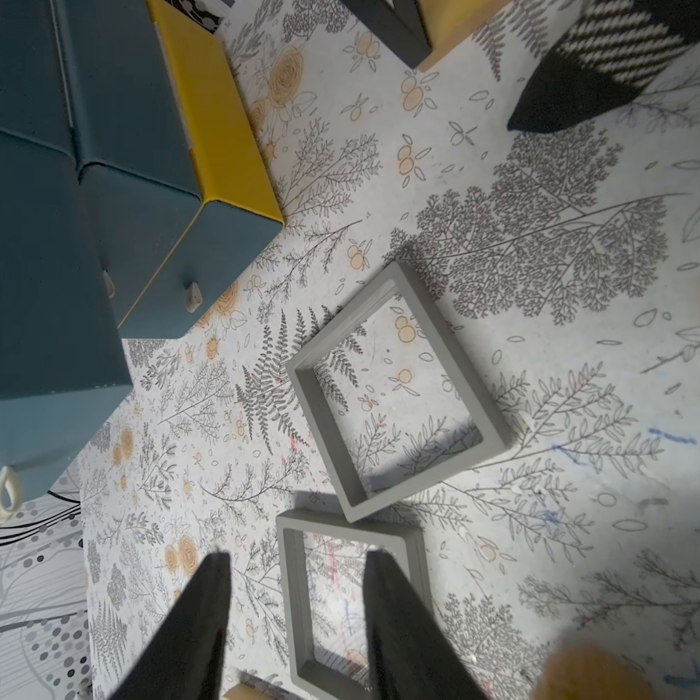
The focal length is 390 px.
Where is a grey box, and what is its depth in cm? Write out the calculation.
Pixel: (396, 280)
Edge pixels: (342, 310), (434, 484)
Apparent size = sqrt((434 - 342)**2 + (484 - 310)**2) = 197 px
True size ~ 10.8 cm
Depth = focal length * true size / apparent size = 390 * 10.8 / 197 = 21.4 cm
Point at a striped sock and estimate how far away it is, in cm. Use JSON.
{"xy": [626, 37], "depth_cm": 14.7}
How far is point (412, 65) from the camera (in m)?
0.218
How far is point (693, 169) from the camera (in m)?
0.153
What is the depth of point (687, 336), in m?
0.154
